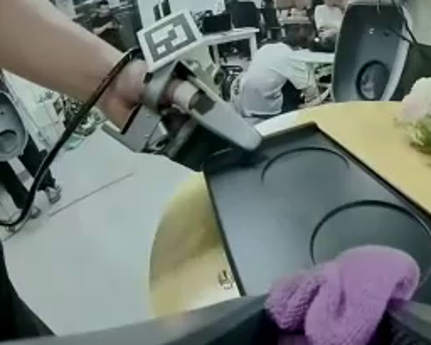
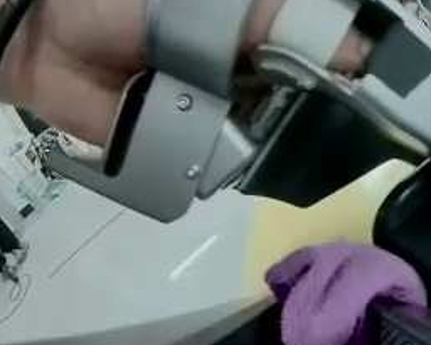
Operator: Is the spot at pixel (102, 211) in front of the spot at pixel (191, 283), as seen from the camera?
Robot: Nope.
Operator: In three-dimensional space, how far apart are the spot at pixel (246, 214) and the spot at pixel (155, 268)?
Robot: ~563 mm.
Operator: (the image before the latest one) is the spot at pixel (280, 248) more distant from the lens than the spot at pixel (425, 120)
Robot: Nope.
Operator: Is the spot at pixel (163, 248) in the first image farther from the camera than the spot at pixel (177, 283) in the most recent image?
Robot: Nope.
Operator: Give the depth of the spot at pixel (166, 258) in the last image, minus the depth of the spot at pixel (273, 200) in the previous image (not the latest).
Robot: 1186 mm.
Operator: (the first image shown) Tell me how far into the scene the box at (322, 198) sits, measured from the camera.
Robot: ~202 mm.
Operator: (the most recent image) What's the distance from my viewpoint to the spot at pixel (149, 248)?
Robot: ~1526 mm.
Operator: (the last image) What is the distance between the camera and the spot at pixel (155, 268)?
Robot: ~1389 mm.
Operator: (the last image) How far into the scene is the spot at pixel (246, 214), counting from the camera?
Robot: ~1368 mm.
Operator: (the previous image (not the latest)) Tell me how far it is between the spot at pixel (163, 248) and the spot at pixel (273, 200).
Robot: ~164 mm.
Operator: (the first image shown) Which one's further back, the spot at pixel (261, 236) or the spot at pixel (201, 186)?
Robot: The spot at pixel (201, 186).
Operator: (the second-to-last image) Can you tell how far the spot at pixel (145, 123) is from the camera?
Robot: ~303 mm.
